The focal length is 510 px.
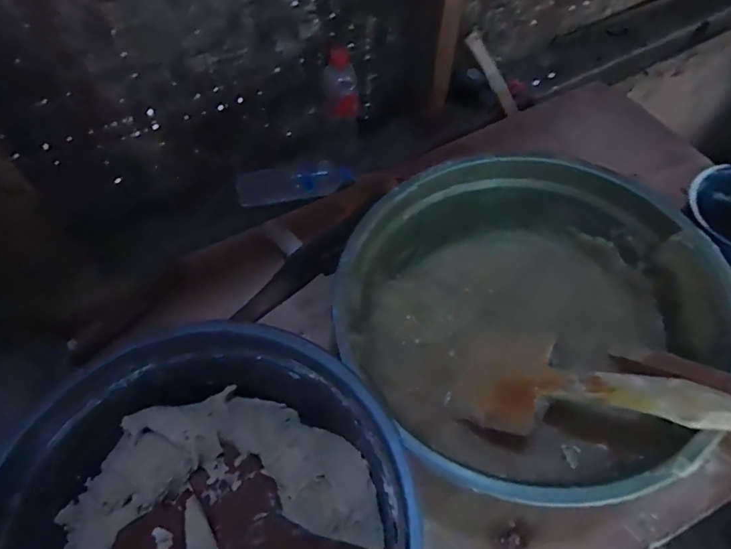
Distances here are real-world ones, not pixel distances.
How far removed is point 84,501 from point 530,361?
53.7cm

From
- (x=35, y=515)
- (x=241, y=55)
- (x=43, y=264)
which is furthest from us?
(x=43, y=264)

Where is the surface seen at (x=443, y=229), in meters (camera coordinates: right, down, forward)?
(0.107, -0.061, 0.717)

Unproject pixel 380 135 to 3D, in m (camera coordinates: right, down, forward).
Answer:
(0.031, -0.291, 1.081)

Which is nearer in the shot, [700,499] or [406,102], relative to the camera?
[700,499]

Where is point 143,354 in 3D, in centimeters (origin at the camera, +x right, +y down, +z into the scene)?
(-24.5, 8.8, 55.8)

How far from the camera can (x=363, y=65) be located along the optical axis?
96.3 cm

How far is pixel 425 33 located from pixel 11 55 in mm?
665

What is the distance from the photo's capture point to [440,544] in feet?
1.95

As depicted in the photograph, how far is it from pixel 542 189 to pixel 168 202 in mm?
712

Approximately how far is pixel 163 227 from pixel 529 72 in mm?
855

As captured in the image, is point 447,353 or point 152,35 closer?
point 447,353

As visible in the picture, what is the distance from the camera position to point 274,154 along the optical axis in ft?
3.41

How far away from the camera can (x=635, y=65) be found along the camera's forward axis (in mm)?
1223

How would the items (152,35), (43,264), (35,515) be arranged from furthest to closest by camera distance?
(43,264) → (152,35) → (35,515)

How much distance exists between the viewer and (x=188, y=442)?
555 millimetres

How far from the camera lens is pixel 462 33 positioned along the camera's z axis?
100.8cm

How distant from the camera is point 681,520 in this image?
1.982 ft

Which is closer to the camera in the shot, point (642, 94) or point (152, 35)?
point (152, 35)

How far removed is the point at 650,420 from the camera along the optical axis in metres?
0.60

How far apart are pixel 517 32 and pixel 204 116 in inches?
27.06

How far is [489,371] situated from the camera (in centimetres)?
64.0

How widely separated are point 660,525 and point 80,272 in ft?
3.40
